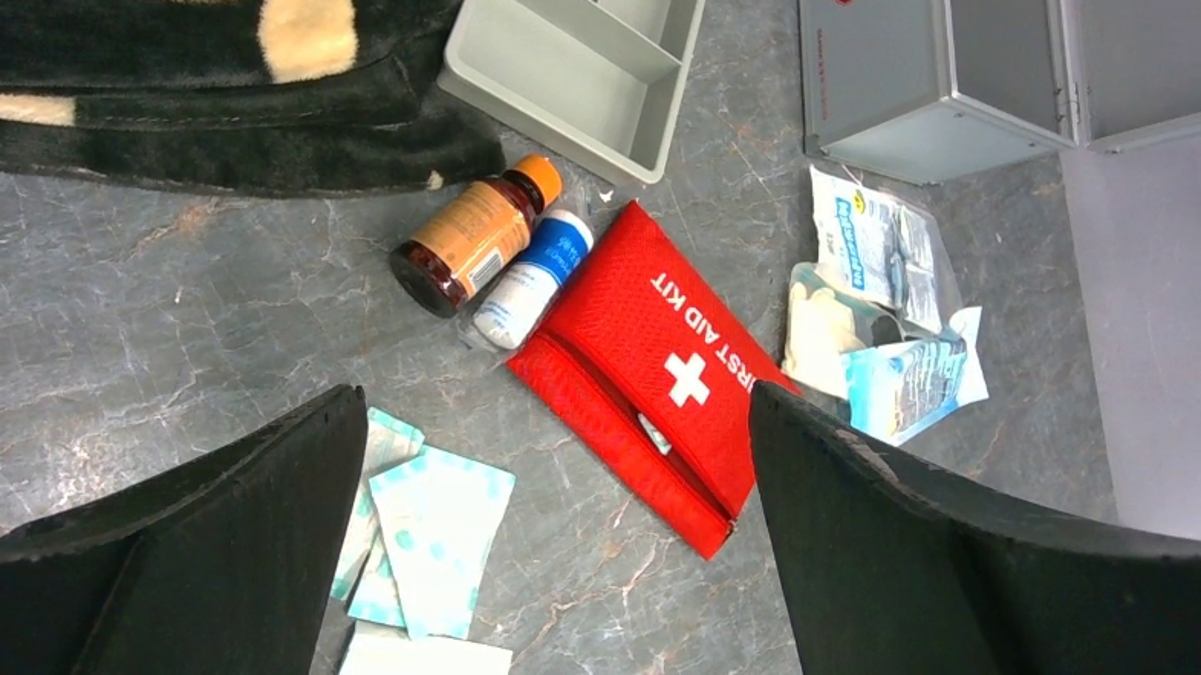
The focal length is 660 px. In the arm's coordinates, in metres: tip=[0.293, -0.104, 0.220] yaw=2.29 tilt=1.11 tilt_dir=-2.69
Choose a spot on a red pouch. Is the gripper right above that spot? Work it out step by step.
Red pouch: pixel (654, 377)
Spot straight below the gripper: (363, 408)
Error right in the image ≈ 0.162 m
Error up in the image ≈ 0.018 m
Image right, in the arm's axes = (cos(yaw), sin(yaw)) = (cos(2.29), sin(2.29)) = (-0.659, 0.752)
Image up, in the arm's axes = (-sin(yaw), cos(yaw)) = (-0.752, -0.659)
Move = error right × image right + error up × image up = 0.162 × (-0.659, 0.752) + 0.018 × (-0.752, -0.659) = (-0.120, 0.110) m
Goal = tip + move = (0.293, -0.104) + (-0.120, 0.110) = (0.173, 0.006) m
Length of the move = √((-0.120)² + 0.110²) = 0.163 m
Lined up (within 0.02 m)? 0.163 ≥ 0.02, so no
